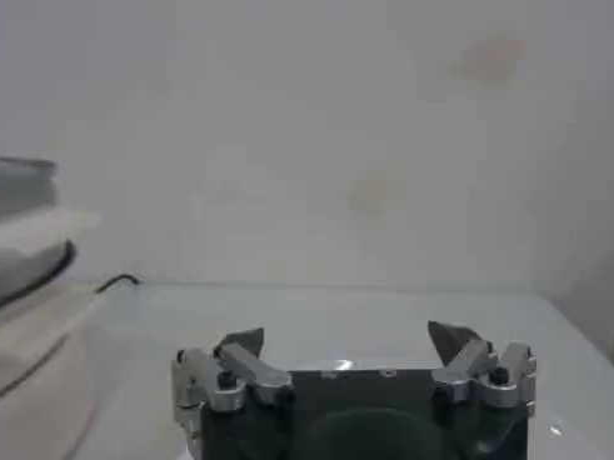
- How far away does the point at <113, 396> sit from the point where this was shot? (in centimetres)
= 39.9
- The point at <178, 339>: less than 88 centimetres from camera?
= yes
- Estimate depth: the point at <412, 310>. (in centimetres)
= 54.7
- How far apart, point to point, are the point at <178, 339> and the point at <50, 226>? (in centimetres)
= 27.2
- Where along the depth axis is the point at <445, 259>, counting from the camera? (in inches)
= 23.2
